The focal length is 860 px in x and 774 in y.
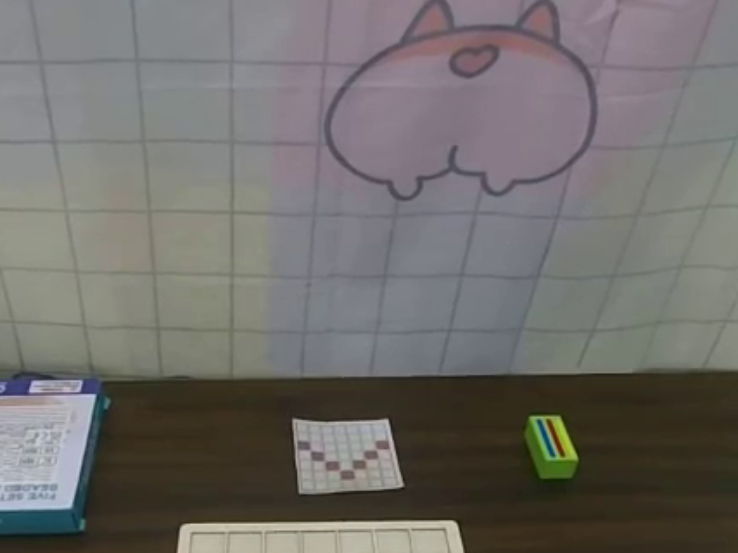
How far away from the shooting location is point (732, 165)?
76.1 cm

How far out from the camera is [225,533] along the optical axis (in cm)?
66.8

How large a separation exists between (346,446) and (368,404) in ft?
0.224

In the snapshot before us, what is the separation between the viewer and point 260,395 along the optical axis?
2.722 ft

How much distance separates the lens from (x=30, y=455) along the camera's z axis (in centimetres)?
68.9

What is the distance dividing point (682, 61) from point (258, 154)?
1.091 feet

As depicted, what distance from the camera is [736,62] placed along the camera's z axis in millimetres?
691

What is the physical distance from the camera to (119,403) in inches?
32.57

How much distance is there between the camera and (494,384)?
2.884 feet

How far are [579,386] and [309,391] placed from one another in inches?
10.98

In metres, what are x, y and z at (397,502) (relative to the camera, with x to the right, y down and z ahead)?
(0.024, 0.212, 0.720)

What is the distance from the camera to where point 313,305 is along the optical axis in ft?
2.643

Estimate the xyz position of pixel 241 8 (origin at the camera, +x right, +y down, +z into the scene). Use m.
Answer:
(-0.092, -0.212, 0.627)

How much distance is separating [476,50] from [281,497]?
16.77 inches

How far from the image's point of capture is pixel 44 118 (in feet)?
2.168

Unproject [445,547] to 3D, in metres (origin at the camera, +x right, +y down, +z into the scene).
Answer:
(0.061, 0.237, 0.672)
